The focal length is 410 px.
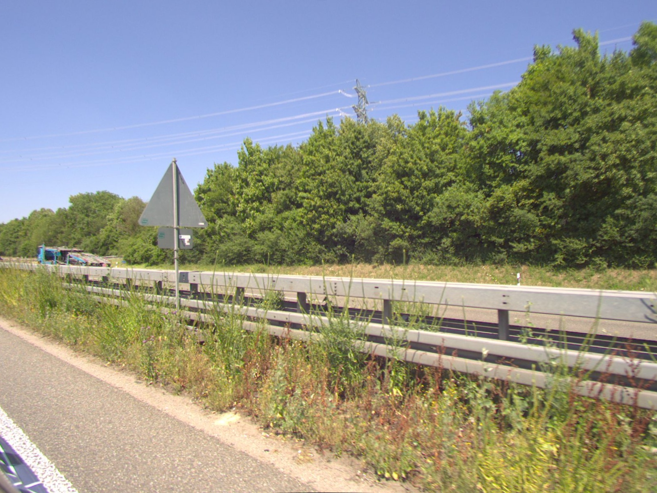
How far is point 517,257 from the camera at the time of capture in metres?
25.2

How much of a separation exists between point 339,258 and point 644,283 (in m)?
20.4

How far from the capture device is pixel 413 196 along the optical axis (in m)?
29.5

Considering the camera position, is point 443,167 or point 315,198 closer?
point 443,167

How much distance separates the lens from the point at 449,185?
30.5 metres

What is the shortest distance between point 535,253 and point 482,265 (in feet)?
10.7

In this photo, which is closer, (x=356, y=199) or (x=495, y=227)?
(x=495, y=227)

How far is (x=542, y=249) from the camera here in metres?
24.5

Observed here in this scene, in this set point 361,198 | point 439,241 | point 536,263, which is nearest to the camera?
point 536,263

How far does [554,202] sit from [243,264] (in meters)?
29.4

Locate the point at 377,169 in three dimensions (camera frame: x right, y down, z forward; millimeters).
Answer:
(4132, -6384, 34987)

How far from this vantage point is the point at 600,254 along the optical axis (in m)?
22.7

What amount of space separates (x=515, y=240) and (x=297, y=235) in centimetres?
1828

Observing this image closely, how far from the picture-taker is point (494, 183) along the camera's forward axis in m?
26.5

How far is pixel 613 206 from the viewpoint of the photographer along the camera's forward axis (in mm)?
21459

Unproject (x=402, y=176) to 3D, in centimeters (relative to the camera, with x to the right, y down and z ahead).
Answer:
(553, -515, 3086)

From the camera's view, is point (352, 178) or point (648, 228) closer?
point (648, 228)

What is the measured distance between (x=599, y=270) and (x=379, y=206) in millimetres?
14359

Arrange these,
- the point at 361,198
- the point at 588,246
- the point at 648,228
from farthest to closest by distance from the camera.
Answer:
the point at 361,198 > the point at 588,246 > the point at 648,228

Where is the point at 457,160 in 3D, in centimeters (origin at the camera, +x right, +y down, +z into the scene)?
(934, -612, 2985)

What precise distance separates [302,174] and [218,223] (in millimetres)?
11780

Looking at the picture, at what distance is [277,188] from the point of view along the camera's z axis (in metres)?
41.3

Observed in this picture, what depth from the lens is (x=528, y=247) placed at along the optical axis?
2451 cm
